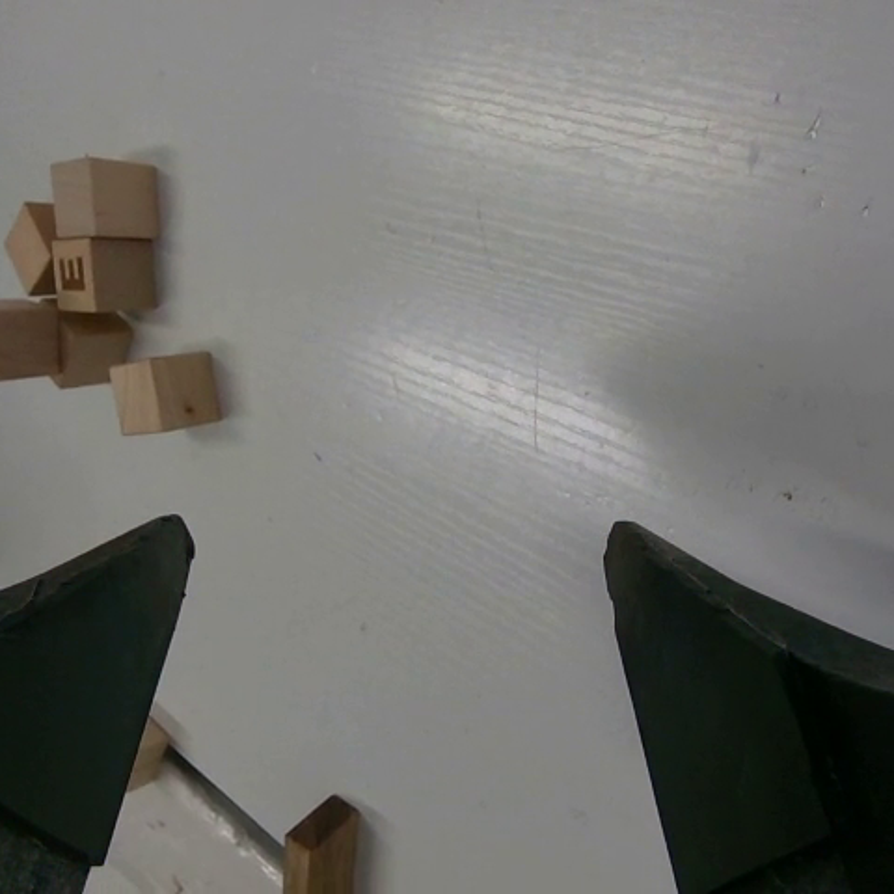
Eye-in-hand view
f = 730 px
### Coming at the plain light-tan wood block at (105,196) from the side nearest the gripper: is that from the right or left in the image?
right

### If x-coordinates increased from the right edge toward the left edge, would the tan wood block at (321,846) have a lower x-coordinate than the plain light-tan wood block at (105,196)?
yes

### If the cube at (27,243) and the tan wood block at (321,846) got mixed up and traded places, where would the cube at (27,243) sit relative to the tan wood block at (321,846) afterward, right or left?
right

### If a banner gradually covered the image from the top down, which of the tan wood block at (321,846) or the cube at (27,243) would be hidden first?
the cube

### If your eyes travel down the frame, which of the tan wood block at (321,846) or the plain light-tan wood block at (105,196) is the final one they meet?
the tan wood block

